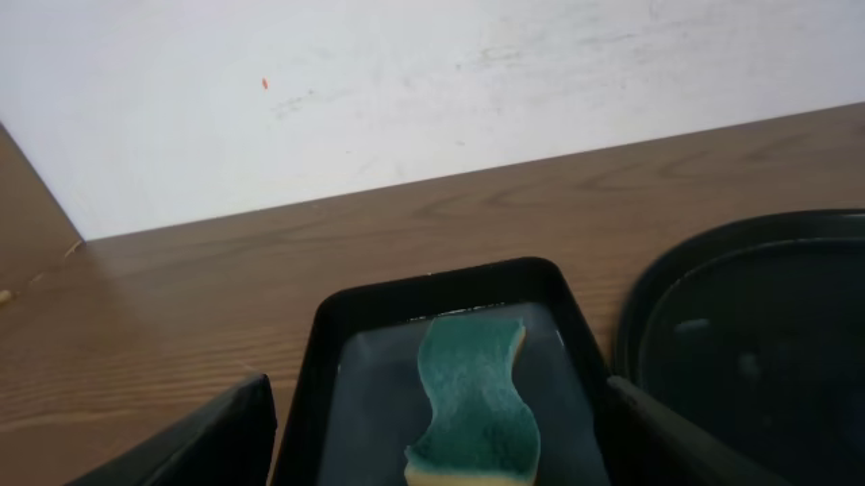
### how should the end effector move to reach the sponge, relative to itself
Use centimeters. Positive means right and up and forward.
(2.2, -12.4, 8.6)

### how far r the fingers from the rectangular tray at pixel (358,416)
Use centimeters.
22.1

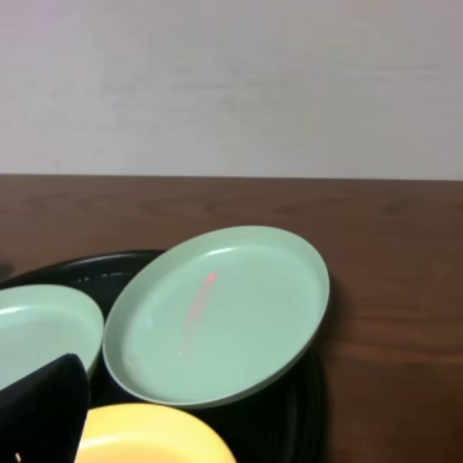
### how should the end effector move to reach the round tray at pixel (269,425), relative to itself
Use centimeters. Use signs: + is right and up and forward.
(-0.9, -15.7, 12.1)

